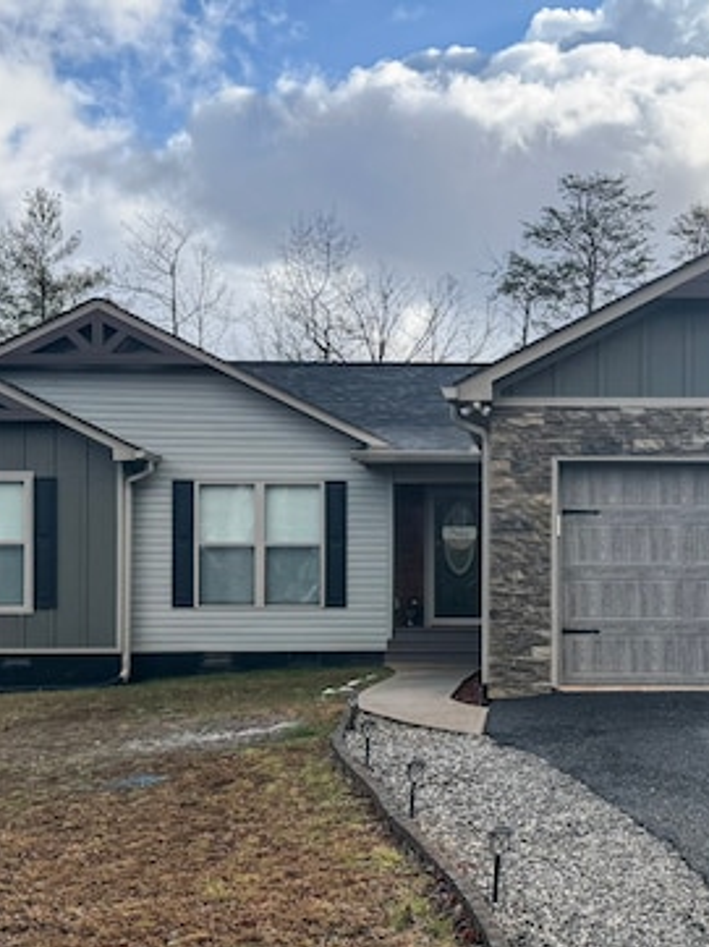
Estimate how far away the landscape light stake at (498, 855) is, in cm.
479.1
